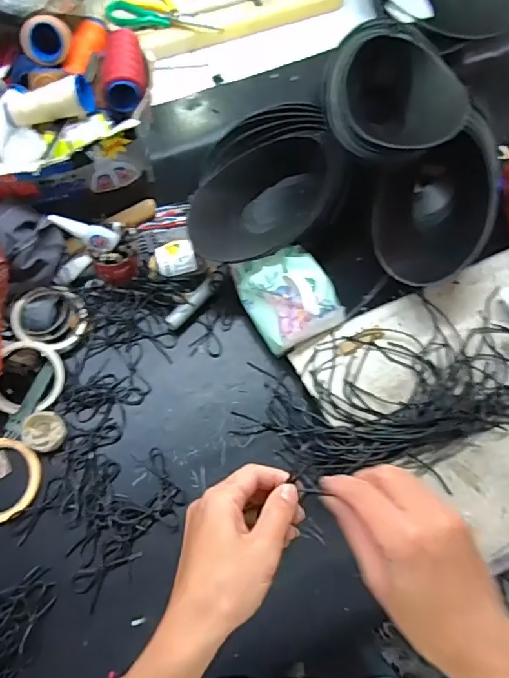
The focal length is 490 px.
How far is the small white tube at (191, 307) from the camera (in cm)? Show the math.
Endpoints: (168, 327), (213, 284)
True size ≈ 8.3 cm
Size in pixels = sqrt((213 - 168)^2 + (327 - 284)^2) = 62 px
Depth = focal length * true size / size in pixels = 490 * 8.3 / 62 = 65.6 cm
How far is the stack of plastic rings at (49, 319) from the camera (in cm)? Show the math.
Endpoints: (9, 319), (89, 320)
True size ≈ 10.7 cm
Size in pixels = sqrt((89 - 9)^2 + (320 - 319)^2) = 80 px
Depth = focal length * true size / size in pixels = 490 * 10.7 / 80 = 65.5 cm
